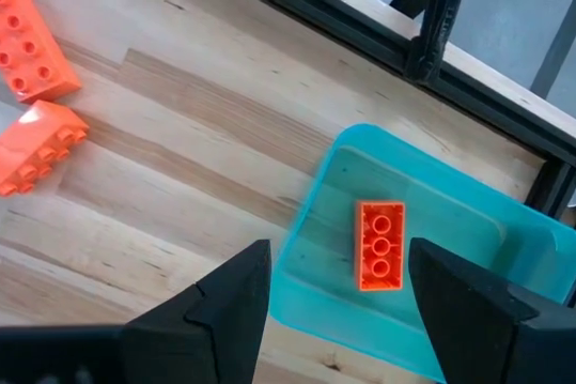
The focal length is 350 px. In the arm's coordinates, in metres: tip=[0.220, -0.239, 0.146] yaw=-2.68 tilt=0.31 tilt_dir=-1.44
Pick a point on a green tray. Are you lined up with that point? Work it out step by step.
Green tray: at (465, 229)
Going straight down, the gripper lands at: (303, 204)
Offset right in the image ≈ 0.135 m
Offset up in the image ≈ -0.023 m
Image right, in the arm's axes = (cos(yaw), sin(yaw)) = (cos(-2.68), sin(-2.68)) = (-0.895, -0.445)
Image up, in the arm's axes = (-sin(yaw), cos(yaw)) = (0.445, -0.895)
Move = offset right × image right + offset up × image up = 0.135 × (-0.895, -0.445) + (-0.023) × (0.445, -0.895) = (-0.131, -0.039) m
Goal = tip + move = (0.220, -0.239) + (-0.131, -0.039) = (0.089, -0.278) m
Distance to move = √((-0.131)² + (-0.039)²) = 0.137 m
Lined up (within 0.02 m)? 0.137 ≥ 0.02, so no
